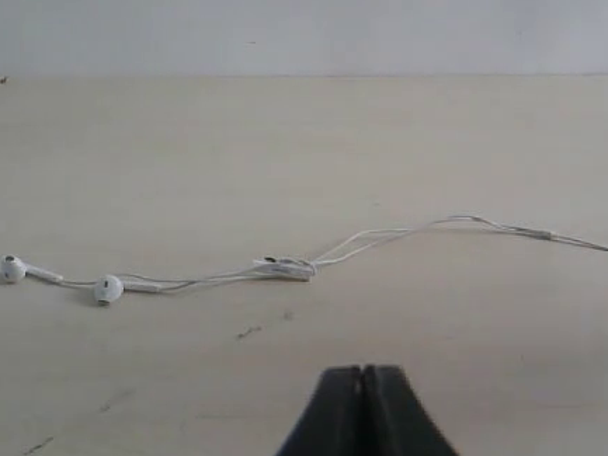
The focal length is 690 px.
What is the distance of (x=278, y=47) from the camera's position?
0.656 metres

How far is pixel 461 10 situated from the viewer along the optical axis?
637mm

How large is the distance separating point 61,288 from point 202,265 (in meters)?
0.081

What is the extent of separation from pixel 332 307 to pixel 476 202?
153mm

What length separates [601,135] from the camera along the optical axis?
568 mm

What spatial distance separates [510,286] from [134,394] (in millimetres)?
220

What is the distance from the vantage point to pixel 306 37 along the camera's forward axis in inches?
25.60

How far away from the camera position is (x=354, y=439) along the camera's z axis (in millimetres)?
90

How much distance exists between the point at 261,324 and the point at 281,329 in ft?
0.037

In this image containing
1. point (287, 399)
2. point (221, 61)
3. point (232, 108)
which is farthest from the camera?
point (221, 61)

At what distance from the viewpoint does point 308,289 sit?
0.409 m

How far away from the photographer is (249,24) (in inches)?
25.36

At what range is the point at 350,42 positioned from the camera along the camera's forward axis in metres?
0.654

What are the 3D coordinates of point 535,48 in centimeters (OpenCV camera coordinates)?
(22.5, -17.4, 66.0)

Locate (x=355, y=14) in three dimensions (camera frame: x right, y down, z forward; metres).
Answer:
(0.048, -0.197, 0.638)

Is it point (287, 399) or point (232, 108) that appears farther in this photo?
point (232, 108)

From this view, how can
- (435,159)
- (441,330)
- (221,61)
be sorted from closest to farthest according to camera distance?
1. (441,330)
2. (435,159)
3. (221,61)

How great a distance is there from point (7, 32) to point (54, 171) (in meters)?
0.198

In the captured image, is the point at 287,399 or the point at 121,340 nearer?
the point at 287,399

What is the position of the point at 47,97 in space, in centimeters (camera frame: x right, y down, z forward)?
(-22.5, -11.5, 63.3)

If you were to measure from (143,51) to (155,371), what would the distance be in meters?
0.390

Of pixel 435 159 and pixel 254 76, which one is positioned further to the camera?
pixel 254 76

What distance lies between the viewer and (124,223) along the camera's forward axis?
1.540ft
